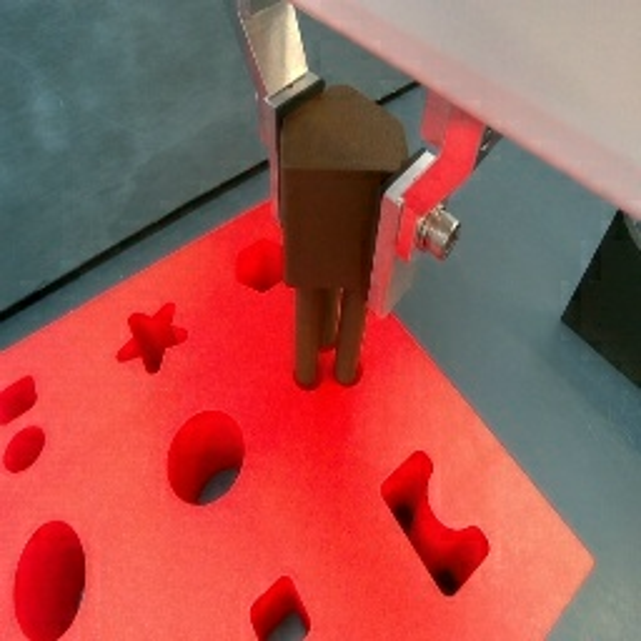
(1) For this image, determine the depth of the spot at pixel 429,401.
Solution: Approximately 18.9 centimeters
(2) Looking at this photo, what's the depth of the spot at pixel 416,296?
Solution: Approximately 28.9 centimeters
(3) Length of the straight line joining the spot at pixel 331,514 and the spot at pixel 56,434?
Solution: Approximately 13.5 centimeters
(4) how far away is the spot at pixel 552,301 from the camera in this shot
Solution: Approximately 28.3 centimeters
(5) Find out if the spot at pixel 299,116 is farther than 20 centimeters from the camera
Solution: No
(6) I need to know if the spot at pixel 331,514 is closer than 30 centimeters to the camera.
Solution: Yes
